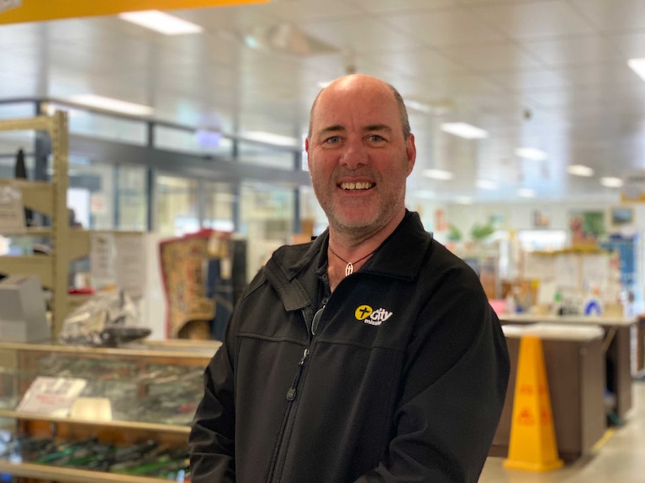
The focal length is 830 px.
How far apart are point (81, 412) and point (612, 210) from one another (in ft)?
46.8

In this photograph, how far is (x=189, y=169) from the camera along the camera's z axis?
11.7 m

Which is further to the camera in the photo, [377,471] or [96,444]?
[96,444]

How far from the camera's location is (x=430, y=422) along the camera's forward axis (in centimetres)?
144

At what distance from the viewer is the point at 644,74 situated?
7730 mm

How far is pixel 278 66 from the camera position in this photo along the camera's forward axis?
7661 mm

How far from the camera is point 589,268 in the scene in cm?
768

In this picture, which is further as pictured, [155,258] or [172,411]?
[155,258]

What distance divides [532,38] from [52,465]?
481 centimetres

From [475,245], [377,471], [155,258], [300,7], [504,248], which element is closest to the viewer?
[377,471]

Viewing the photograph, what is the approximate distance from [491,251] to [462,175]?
582 centimetres

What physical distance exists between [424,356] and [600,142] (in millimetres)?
11741

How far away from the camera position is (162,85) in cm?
864

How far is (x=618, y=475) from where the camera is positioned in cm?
463

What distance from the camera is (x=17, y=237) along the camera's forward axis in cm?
433

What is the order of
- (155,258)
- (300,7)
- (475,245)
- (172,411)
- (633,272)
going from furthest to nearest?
(633,272) → (475,245) → (155,258) → (300,7) → (172,411)

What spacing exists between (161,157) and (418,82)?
4401 mm

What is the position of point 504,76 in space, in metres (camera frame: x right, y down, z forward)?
(1.74, -1.58, 7.85)

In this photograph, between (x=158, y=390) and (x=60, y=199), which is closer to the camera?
(x=158, y=390)

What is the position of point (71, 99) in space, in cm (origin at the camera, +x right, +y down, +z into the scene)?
(-293, -166, 962)

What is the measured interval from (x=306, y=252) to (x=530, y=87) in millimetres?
7146

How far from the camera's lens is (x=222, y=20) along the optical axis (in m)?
6.16

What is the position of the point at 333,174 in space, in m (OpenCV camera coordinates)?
(0.02, -0.13, 1.64)
